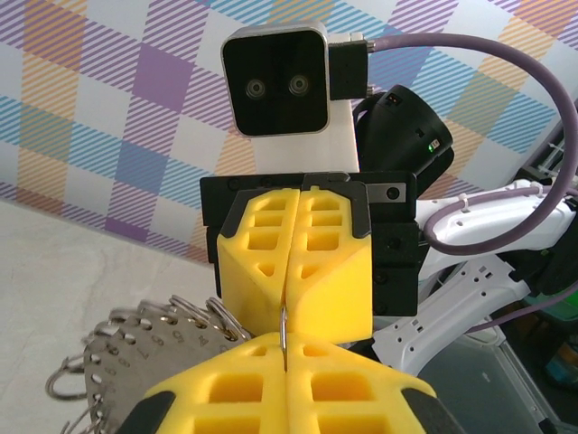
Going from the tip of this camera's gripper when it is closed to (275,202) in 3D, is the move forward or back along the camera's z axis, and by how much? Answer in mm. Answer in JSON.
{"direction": "forward", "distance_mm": 43}

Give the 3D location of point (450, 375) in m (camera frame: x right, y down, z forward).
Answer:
(0.342, 0.324, 0.724)

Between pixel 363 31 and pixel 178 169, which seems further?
pixel 178 169

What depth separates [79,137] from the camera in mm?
650

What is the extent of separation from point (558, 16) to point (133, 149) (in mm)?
752

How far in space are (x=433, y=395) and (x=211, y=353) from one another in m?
0.070

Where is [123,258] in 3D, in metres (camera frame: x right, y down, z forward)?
(-0.290, 0.072, 0.636)

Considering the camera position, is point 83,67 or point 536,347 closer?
point 83,67

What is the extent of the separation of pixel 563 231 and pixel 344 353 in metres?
0.386

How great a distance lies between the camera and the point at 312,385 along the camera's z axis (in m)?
0.069

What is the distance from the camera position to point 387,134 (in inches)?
8.62

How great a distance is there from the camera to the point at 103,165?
2.221 ft

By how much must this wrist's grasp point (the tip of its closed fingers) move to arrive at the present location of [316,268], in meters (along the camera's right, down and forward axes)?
(0.008, -0.021, 0.008)

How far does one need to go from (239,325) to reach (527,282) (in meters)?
0.412

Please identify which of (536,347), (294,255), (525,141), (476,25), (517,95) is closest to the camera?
(294,255)

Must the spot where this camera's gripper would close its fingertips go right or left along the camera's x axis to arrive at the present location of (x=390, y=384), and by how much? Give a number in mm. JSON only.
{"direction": "right", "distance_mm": 19}

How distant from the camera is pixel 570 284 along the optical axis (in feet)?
1.265

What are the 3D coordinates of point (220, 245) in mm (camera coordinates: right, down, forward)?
(-20, 9, 114)

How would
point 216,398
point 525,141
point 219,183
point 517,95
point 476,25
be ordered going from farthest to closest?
point 525,141 → point 517,95 → point 476,25 → point 219,183 → point 216,398

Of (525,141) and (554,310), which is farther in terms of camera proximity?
(554,310)

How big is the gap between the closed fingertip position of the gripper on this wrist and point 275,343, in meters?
0.011

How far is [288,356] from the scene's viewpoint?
0.251 ft

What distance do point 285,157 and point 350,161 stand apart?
0.103 ft

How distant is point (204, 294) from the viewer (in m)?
0.644

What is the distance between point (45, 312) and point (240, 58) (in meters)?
0.514

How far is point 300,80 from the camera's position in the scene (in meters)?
0.144

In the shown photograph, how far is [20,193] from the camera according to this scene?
70.6 centimetres
